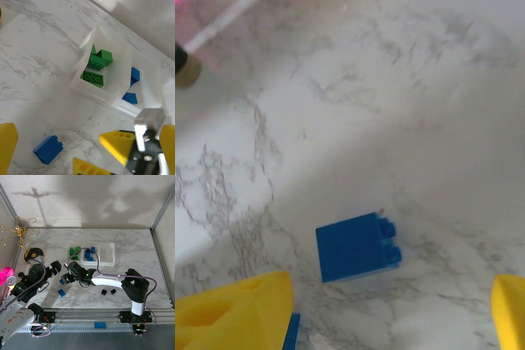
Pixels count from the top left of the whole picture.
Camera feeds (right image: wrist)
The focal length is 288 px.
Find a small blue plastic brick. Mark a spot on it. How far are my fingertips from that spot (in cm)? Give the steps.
Where the fingertips would meet: pixel (391, 288), depth ≈ 9.3 cm
Small blue plastic brick: pixel (355, 248), depth ≈ 16.1 cm
Forward = object depth − fingertip depth = 16.1 − 9.3 = 6.8 cm
Right of the fingertips ≈ -2.0 cm
Down from the fingertips ≈ 0.4 cm
Distance = √(forward² + right² + down²) = √(6.8² + (-2.0)² + 0.4²) = 7.1 cm
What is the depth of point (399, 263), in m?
0.183
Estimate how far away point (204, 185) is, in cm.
23.8
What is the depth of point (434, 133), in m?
0.207
